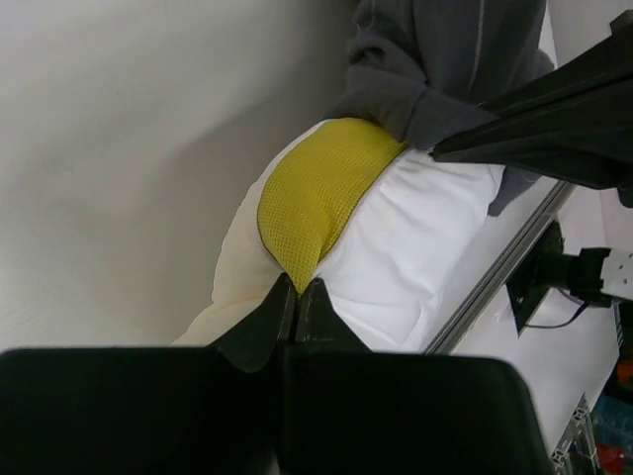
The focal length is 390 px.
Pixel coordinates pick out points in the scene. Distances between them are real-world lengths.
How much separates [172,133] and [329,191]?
20.8 cm

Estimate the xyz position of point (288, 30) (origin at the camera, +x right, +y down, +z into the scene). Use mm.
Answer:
(-26, -196, 358)

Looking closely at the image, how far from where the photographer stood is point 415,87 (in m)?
0.16

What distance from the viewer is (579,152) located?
0.506 ft

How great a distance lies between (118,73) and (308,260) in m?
0.24

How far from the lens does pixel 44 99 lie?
0.26 m

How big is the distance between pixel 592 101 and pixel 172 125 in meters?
0.28

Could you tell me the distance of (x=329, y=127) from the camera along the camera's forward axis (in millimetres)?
173

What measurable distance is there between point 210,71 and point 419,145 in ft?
0.76

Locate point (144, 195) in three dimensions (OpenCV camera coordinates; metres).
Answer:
(-0.133, -0.036, 0.301)

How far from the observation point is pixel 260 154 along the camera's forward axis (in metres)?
0.36

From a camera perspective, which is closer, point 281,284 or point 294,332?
point 294,332

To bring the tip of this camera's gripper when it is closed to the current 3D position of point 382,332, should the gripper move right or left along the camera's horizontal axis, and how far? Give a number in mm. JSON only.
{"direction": "right", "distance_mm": 35}

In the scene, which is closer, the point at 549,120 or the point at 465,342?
the point at 549,120

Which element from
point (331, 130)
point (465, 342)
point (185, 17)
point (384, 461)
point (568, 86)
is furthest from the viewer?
point (465, 342)

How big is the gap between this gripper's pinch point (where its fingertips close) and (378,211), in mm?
42

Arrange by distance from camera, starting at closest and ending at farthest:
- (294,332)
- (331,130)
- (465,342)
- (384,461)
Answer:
(384,461)
(294,332)
(331,130)
(465,342)

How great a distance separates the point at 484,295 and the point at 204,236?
1.520 ft

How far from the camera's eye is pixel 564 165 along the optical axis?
0.16 m

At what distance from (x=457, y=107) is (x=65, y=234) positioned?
267mm

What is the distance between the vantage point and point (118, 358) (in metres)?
0.03

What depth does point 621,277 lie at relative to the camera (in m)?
0.55

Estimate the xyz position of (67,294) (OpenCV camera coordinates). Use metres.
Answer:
(-0.179, 0.038, 0.277)

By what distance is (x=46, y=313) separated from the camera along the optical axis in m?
0.27

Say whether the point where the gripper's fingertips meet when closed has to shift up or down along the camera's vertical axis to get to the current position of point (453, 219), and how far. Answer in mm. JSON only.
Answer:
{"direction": "up", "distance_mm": 27}

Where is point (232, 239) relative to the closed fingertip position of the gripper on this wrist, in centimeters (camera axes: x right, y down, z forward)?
(-2.8, -1.7, 1.0)
